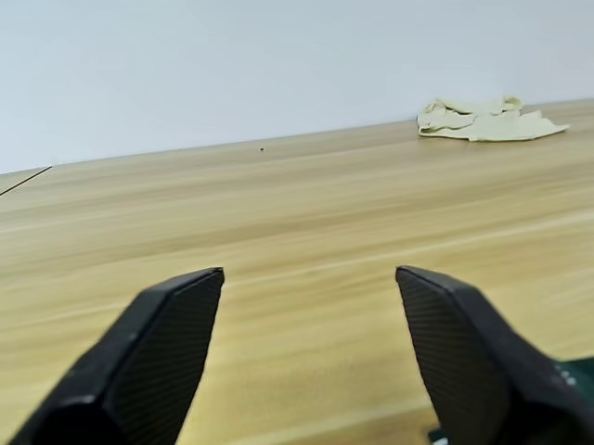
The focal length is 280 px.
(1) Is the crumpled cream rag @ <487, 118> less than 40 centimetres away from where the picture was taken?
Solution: No
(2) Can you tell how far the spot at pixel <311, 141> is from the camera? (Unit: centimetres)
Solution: 56.5 centimetres
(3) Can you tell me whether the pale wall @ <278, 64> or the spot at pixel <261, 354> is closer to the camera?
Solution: The spot at pixel <261, 354>
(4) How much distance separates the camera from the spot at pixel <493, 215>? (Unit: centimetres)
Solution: 28.6 centimetres
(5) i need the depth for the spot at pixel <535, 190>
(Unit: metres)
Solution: 0.322 metres
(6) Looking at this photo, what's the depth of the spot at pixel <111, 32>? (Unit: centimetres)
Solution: 46.6 centimetres
